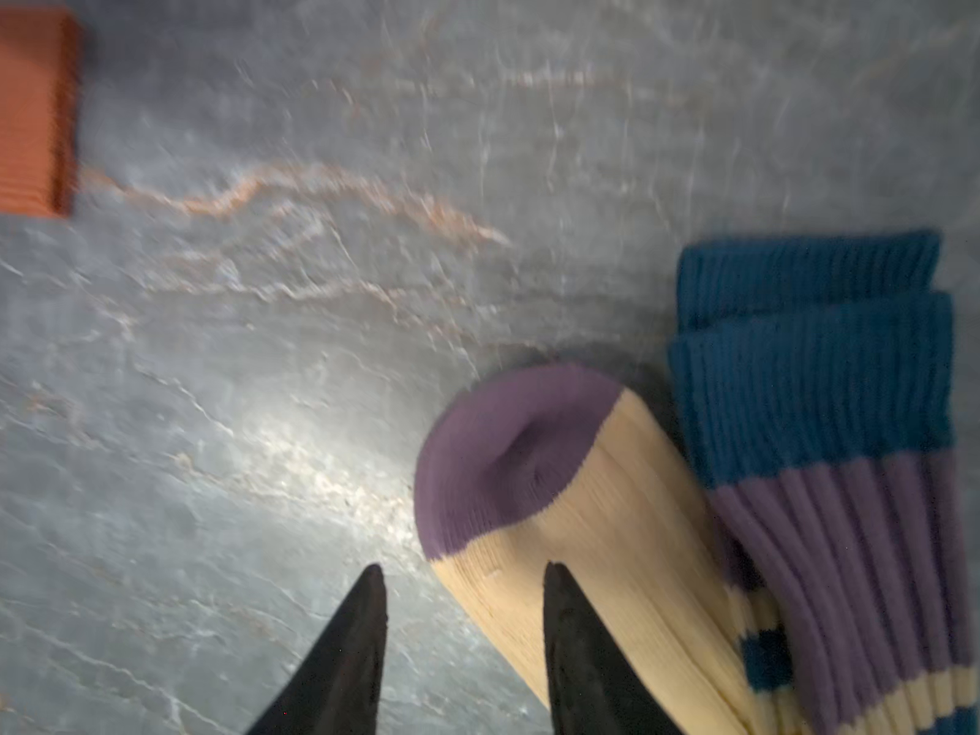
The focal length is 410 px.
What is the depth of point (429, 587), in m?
0.15
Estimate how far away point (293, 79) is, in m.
0.15
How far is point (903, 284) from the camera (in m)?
0.12
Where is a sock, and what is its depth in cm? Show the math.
Pixel: (554, 476)
Endpoints: (455, 598), (711, 533)
Size in the image = √((711 - 455)² + (598 - 533)²) = 264 px
Physical size ≈ 7.8 cm
Distance = focal length · physical size / size in the image = 410 · 7.8 / 264 = 12.1 cm
